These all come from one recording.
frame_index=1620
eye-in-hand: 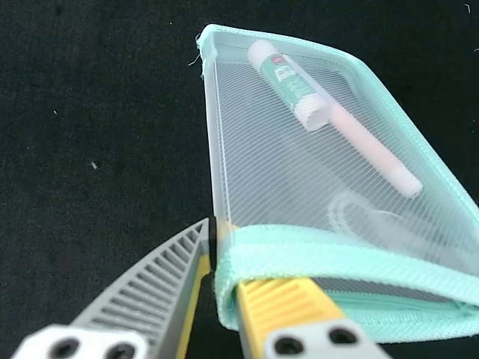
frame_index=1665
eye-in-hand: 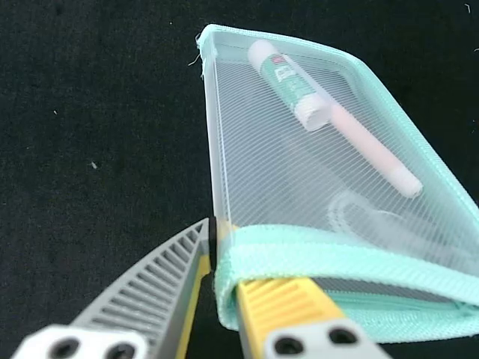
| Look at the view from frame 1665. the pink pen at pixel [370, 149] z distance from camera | 19.8 cm |
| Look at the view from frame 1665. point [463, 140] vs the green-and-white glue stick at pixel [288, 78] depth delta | 7.3 cm |
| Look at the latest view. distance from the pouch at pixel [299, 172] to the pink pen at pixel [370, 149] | 4.6 cm |
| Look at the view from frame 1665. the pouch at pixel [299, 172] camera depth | 18.9 cm |
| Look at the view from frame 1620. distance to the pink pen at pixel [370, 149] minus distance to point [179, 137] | -6.0 cm |
